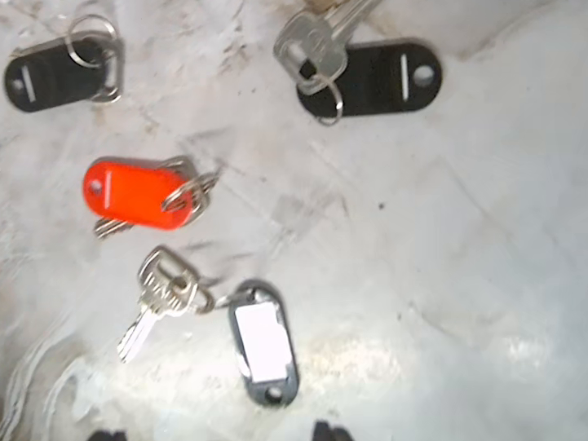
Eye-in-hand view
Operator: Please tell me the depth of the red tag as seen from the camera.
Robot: From the lens, the red tag is about 22.0 centimeters away.
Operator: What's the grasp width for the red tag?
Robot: In reality, the red tag is 2.5 centimeters wide.
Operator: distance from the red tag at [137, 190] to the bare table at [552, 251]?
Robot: The distance of the red tag from the bare table is about 15.0 centimeters.
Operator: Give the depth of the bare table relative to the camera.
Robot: The estimated depth of the bare table from the camera is 18.3 centimeters.
